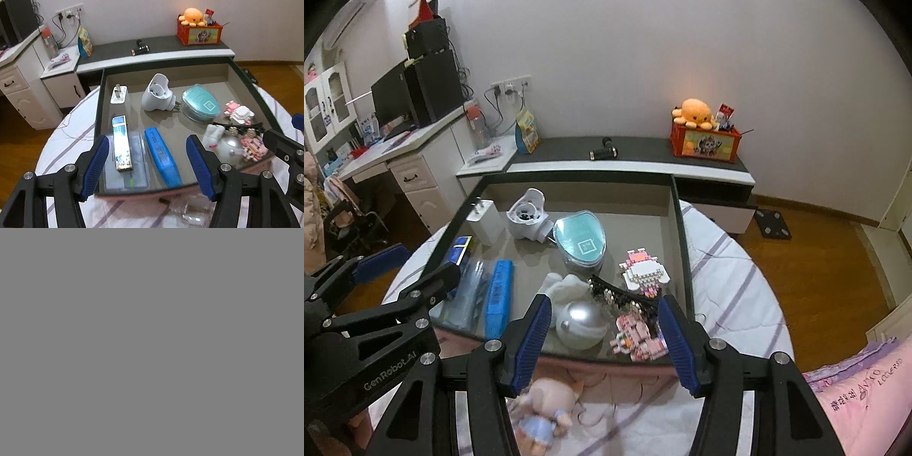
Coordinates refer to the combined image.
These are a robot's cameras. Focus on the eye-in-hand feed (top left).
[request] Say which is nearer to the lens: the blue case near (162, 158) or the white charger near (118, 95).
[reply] The blue case.
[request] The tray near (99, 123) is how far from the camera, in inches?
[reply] About 8.5 inches.
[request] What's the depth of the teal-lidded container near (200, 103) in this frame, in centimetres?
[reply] About 24.2 centimetres.
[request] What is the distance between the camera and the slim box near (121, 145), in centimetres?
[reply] About 18.6 centimetres.
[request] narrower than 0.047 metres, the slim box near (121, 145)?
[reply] Yes.
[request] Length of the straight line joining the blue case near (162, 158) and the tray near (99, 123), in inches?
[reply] About 4.1 inches.
